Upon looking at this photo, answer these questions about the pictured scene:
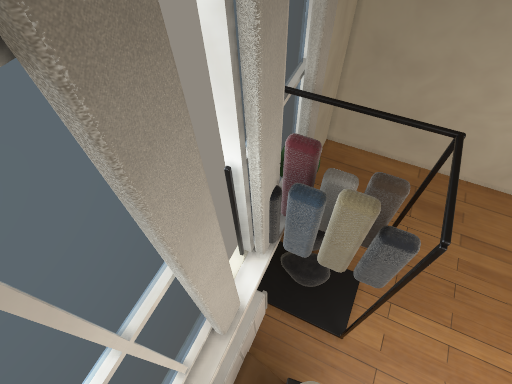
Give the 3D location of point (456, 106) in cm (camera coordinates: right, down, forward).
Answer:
(175.2, -74.7, 263.6)

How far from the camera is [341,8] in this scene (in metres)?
1.936

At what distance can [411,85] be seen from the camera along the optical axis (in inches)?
105.07

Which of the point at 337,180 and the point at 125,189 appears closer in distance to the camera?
the point at 125,189

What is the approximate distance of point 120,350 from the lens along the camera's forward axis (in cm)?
83.6

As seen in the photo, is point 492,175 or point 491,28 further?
point 492,175

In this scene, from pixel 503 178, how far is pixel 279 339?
2660 mm

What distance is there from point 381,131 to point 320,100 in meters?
2.057

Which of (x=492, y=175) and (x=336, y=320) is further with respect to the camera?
(x=492, y=175)

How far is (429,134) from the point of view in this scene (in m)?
2.954

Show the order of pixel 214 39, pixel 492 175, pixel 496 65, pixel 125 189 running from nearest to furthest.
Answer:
pixel 125 189 < pixel 214 39 < pixel 496 65 < pixel 492 175

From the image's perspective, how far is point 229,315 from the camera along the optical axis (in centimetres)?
154.7

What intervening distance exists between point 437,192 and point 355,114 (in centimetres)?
116.3

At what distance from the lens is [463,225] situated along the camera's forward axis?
2.883 meters

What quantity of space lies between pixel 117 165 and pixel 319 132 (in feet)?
8.639

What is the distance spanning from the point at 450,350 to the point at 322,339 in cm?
95.9

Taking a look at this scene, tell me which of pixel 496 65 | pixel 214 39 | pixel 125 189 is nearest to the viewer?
pixel 125 189

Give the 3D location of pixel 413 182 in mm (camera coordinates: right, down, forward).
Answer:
(1664, -100, 3187)

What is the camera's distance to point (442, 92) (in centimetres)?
259.8

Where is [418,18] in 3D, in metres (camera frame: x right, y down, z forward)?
(1.221, -1.303, 2.266)

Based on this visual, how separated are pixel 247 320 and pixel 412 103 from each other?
2.384 meters

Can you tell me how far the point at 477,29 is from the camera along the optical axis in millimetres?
2161

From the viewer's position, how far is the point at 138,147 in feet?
1.590
